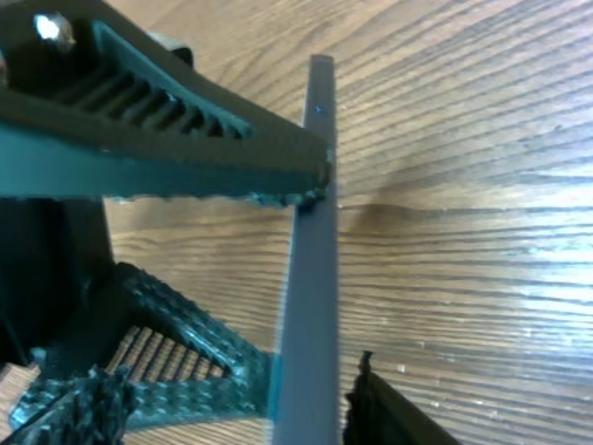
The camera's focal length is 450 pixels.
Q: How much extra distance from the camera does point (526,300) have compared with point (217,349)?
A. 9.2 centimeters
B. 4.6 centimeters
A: B
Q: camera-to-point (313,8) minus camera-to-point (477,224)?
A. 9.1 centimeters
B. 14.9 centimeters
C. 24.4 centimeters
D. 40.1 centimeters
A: A
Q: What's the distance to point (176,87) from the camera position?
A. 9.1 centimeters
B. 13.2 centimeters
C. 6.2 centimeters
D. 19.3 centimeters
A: A
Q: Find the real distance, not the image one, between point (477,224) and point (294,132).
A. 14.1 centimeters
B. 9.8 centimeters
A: A
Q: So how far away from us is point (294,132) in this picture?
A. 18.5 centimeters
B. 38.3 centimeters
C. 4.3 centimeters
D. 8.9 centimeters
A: D
